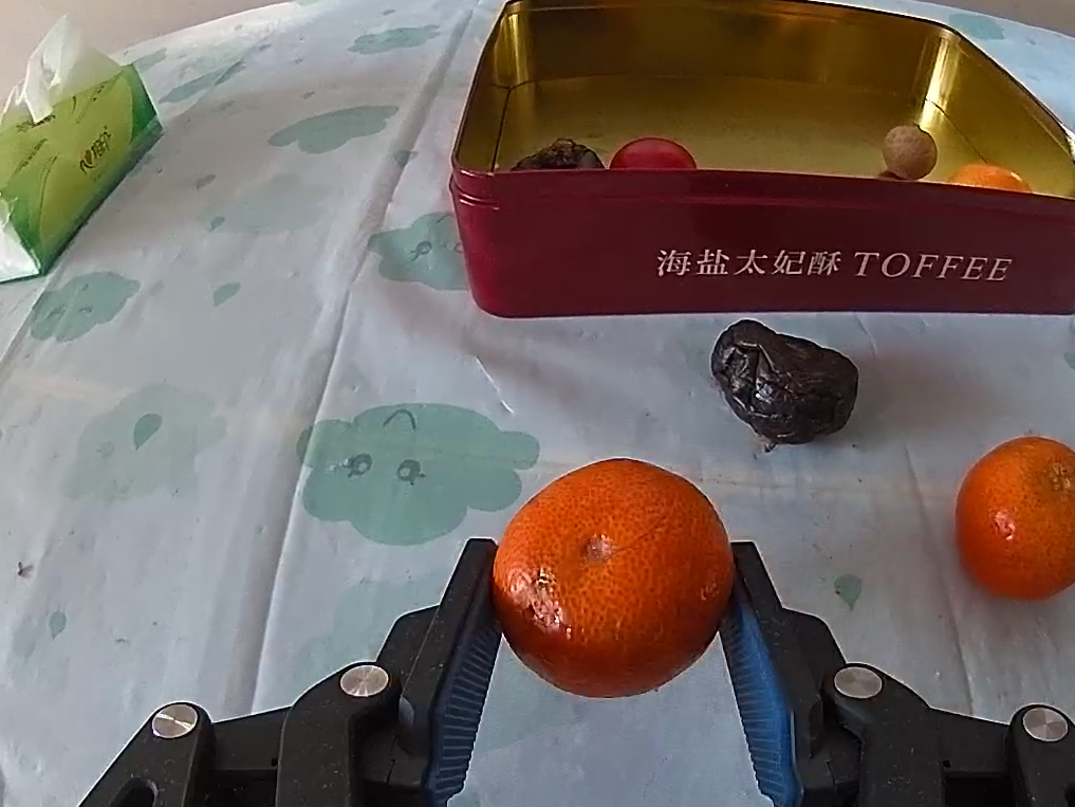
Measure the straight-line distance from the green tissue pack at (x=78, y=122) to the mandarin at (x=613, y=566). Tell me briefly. They're about 369 millimeters apart.
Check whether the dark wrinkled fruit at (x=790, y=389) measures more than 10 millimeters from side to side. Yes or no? Yes.
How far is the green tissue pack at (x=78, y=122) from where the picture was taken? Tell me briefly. 245 millimeters from the camera.
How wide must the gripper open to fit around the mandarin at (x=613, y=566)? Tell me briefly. Maybe 40 millimeters.
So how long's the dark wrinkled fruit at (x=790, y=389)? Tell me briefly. It measures roughly 37 millimeters.
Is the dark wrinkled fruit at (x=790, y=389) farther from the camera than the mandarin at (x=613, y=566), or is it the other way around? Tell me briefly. The dark wrinkled fruit is farther.
